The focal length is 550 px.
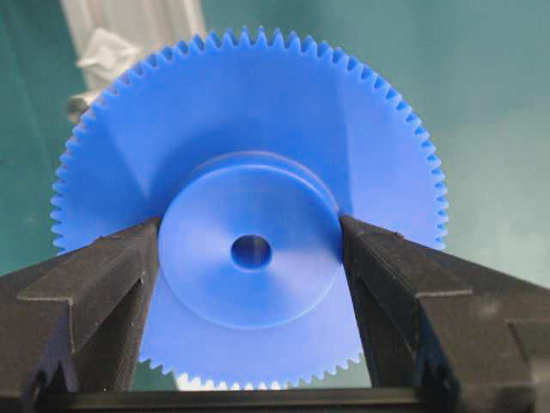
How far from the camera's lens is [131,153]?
0.548 feet

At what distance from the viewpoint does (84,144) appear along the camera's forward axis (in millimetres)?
166

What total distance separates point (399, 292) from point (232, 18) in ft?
0.711

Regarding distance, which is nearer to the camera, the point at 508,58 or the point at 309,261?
the point at 309,261

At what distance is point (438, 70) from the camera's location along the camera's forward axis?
0.290 m

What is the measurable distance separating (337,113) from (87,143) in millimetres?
76

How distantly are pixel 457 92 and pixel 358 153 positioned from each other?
0.153 m

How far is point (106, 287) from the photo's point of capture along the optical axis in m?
0.118

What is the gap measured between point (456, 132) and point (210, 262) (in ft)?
0.630

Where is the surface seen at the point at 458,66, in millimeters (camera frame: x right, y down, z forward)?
(103, -72, 289)

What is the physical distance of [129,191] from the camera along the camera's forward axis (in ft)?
0.560

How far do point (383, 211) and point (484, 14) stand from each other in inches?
6.46

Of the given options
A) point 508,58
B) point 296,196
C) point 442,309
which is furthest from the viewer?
point 508,58

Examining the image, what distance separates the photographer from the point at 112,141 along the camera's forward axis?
6.52 inches

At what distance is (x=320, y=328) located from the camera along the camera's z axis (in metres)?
0.179

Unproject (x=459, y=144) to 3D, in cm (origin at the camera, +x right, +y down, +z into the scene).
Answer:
(10.8, -3.2, 30.3)

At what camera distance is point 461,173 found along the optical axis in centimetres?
30.8

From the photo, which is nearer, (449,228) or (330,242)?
(330,242)

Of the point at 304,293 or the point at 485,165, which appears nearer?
the point at 304,293

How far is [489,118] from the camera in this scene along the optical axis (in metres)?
0.298

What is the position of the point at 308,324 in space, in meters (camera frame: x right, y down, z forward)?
(0.014, 0.040, 0.179)

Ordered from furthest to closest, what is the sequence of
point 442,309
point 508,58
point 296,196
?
1. point 508,58
2. point 296,196
3. point 442,309

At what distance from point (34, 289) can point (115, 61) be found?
0.688 ft
